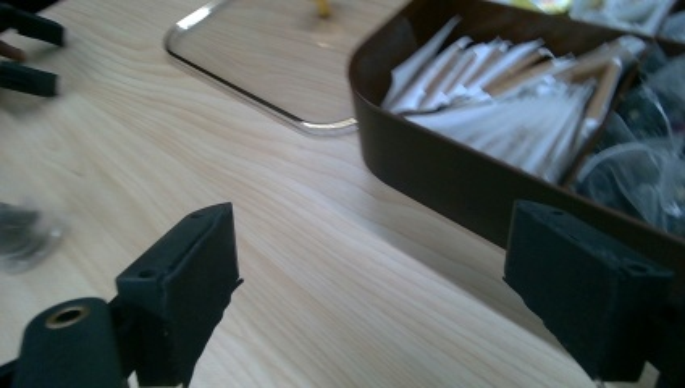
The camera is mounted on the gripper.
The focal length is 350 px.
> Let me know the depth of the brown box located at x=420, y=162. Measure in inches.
7.0 in.
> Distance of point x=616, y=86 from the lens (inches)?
6.8 in.
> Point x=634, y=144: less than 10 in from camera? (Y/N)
Y.
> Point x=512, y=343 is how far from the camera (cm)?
16.1 cm.
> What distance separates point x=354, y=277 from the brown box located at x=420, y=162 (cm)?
7.0 cm.
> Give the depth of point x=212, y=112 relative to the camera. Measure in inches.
11.2 in.
